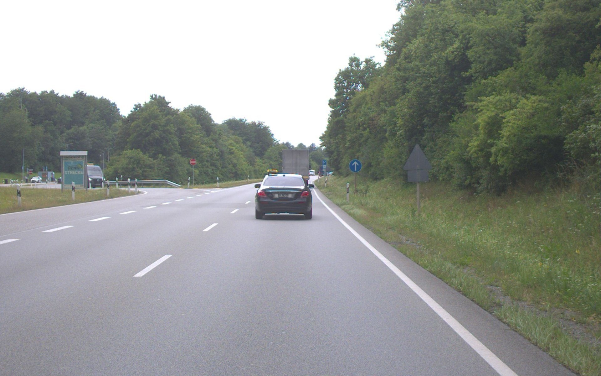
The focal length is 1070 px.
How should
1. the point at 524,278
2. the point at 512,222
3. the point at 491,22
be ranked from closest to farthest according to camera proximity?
the point at 524,278, the point at 512,222, the point at 491,22

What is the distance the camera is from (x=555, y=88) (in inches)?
1133

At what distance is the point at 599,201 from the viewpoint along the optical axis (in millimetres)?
23837

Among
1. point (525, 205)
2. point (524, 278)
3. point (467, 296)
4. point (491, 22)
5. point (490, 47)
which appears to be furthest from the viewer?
point (490, 47)

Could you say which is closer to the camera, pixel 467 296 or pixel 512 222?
pixel 467 296

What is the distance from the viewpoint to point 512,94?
3573 centimetres

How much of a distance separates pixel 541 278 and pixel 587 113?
13.1 metres

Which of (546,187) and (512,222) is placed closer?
(512,222)

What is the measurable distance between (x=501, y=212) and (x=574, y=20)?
19.7ft

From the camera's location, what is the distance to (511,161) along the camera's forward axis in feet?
99.9

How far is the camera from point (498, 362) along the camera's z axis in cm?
866

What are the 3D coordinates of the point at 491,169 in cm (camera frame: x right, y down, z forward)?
(642, -47, 3561)

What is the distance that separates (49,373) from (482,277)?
9.66 meters

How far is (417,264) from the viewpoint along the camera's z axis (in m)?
17.9

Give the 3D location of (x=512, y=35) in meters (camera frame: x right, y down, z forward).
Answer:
(7.93, -5.45, 39.67)

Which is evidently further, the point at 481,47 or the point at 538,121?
the point at 481,47

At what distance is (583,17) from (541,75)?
2.05 meters

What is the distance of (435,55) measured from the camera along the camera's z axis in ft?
162

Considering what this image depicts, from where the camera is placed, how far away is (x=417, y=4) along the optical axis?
2821 inches

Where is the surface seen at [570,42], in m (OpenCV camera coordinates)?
(7.97, -4.12, 31.42)

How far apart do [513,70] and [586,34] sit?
8.36m

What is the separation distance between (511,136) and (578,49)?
12.4 feet

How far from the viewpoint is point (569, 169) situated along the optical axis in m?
29.1
